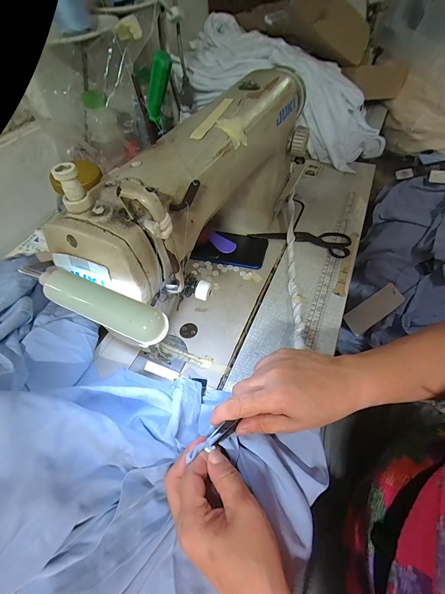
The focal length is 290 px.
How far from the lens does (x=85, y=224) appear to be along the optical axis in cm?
19.6

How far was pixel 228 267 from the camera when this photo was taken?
18.43 inches

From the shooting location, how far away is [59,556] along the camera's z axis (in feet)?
0.756

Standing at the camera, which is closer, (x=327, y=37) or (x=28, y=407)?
(x=28, y=407)

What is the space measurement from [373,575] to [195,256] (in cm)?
44.1

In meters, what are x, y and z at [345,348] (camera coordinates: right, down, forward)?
(0.276, 0.115, 0.641)

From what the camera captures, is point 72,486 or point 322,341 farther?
point 322,341

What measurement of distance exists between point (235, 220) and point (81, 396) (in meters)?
0.348

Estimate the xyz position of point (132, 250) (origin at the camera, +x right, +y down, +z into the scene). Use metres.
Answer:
(-0.063, -0.033, 0.201)

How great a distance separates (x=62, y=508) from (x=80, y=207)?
23.5 centimetres

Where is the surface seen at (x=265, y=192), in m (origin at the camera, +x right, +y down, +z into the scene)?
(0.068, -0.166, 0.456)

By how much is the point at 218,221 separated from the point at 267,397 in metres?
0.344

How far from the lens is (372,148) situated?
2.390 ft

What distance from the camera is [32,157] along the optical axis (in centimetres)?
47.7

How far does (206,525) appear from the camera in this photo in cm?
20.4

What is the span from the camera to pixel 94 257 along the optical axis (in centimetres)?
20.1

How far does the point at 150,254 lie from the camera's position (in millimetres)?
217

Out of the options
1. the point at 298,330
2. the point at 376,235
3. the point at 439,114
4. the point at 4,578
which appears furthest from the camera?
the point at 439,114

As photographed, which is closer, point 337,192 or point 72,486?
point 72,486

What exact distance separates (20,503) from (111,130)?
54.1 centimetres

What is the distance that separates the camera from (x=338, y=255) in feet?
1.568

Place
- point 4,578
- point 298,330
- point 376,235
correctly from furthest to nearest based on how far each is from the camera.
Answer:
1. point 376,235
2. point 298,330
3. point 4,578

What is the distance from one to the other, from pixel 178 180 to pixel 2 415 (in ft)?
0.847
